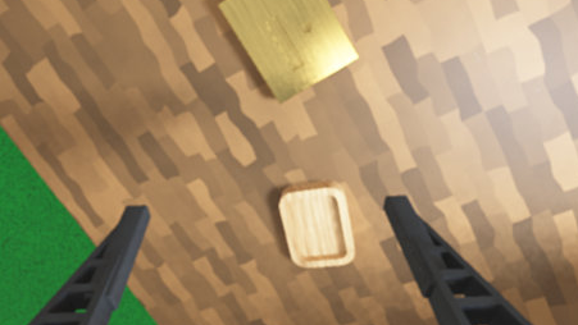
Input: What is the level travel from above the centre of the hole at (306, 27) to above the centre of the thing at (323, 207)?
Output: About 17 centimetres.
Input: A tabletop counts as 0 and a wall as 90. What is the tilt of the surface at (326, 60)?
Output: About 0 deg.
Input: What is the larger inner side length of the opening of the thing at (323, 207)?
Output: About 6 centimetres.
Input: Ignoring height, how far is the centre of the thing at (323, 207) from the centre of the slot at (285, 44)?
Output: About 16 centimetres.
